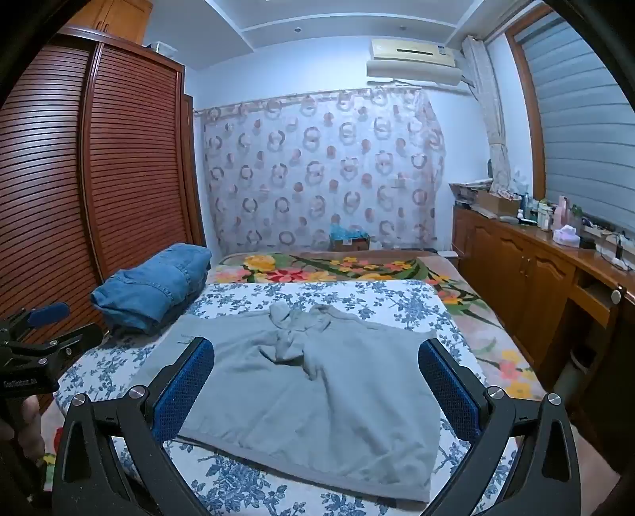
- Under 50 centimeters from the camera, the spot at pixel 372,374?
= yes
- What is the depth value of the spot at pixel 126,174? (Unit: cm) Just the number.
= 88
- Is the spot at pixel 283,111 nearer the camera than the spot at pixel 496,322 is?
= no
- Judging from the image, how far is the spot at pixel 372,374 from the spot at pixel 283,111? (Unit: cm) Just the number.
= 238
